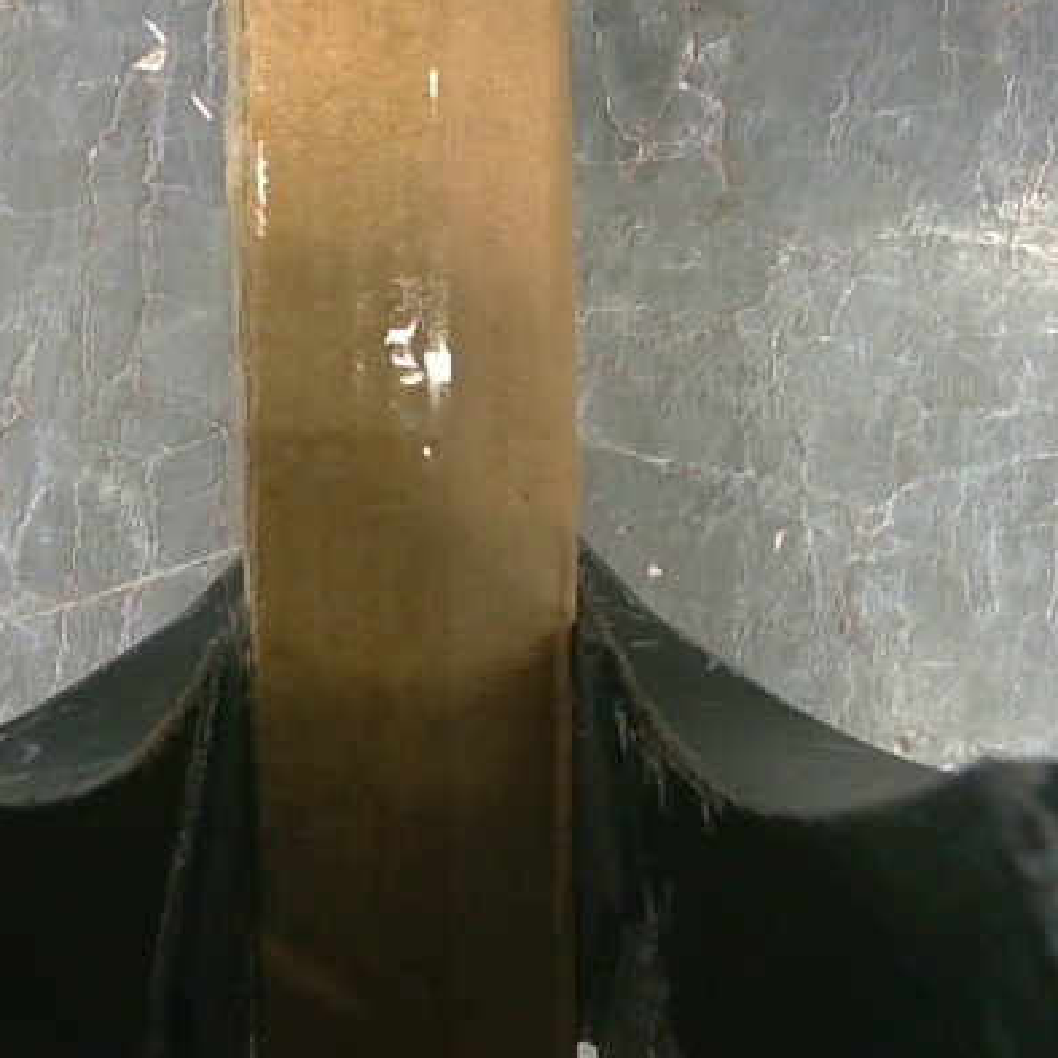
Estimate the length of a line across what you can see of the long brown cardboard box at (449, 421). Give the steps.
Actual size ≈ 3.2 cm
Edges: (245, 427), (572, 418)
Size in pixels = √((572 - 245)² + (427 - 418)²) = 327 px
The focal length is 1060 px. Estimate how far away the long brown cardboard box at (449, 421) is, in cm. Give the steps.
Distance = focal length · actual size / size in pixels = 1060 · 3.2 / 327 = 10.4 cm
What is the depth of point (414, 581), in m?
0.105
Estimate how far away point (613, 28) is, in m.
0.219
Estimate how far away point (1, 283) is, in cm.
26.3
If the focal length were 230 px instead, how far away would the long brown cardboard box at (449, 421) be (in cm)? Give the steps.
Distance = focal length · actual size / size in pixels = 230 · 3.2 / 327 = 2.3 cm
